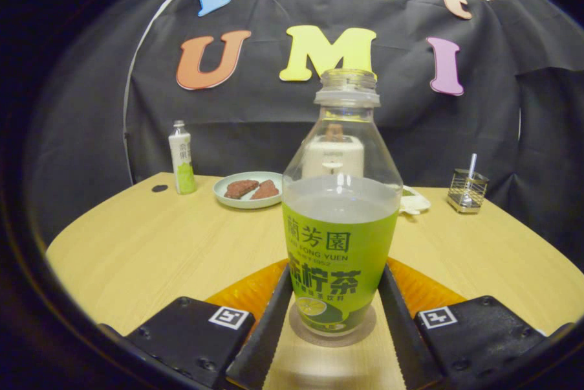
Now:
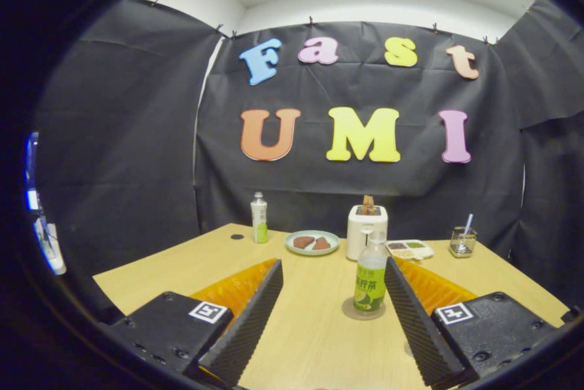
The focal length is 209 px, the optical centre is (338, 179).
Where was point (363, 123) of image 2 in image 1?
[330, 41]
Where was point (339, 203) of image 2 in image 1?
[294, 133]
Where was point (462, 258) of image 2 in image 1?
[468, 214]
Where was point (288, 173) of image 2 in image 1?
[229, 101]
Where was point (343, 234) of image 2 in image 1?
[297, 173]
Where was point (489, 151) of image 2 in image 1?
[483, 91]
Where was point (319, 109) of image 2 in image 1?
[276, 28]
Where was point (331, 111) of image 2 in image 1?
[290, 29]
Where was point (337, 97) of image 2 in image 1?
[299, 16]
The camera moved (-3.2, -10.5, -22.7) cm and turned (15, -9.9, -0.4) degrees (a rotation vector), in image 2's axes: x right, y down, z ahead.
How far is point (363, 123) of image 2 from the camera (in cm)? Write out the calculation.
Match in image 1: (330, 41)
Lens distortion: too large to triangulate
Depth by eye ≈ 94.9 cm
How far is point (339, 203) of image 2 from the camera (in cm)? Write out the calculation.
Match in image 1: (294, 133)
Lens distortion: too large to triangulate
Depth by eye ≈ 93.0 cm
